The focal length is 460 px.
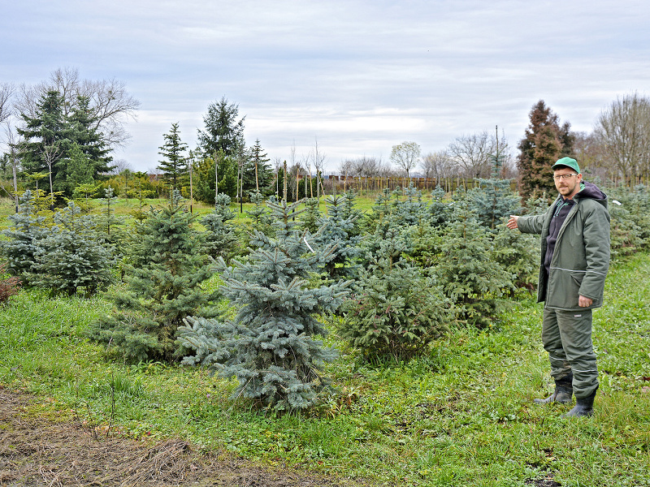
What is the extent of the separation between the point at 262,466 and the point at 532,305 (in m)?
6.62

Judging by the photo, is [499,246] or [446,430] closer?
[446,430]

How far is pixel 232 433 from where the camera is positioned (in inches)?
154

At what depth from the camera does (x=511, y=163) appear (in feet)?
156

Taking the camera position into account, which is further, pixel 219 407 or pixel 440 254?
pixel 440 254

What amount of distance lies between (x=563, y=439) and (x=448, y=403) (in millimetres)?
1137

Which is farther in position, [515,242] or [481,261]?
[515,242]

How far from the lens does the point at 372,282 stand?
18.5 feet

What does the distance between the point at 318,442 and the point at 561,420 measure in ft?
6.95

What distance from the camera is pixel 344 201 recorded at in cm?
798

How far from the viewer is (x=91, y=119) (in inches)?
1459

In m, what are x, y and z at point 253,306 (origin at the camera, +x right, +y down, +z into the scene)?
(-0.67, 0.58, 4.31)

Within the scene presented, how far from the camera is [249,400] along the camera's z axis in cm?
433

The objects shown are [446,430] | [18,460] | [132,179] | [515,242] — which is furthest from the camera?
[132,179]

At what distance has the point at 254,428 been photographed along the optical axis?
3.99m

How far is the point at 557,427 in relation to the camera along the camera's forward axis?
3898 millimetres

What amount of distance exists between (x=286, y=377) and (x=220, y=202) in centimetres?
865

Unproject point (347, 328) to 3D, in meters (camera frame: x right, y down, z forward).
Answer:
(0.28, 1.08, 5.86)

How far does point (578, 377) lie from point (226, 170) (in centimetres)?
2476

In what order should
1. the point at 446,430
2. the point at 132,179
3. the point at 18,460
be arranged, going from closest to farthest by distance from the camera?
1. the point at 18,460
2. the point at 446,430
3. the point at 132,179

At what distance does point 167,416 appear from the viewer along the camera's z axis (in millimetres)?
4259

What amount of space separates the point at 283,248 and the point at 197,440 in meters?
1.77

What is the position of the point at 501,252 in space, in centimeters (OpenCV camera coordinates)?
(313, 17, 814)
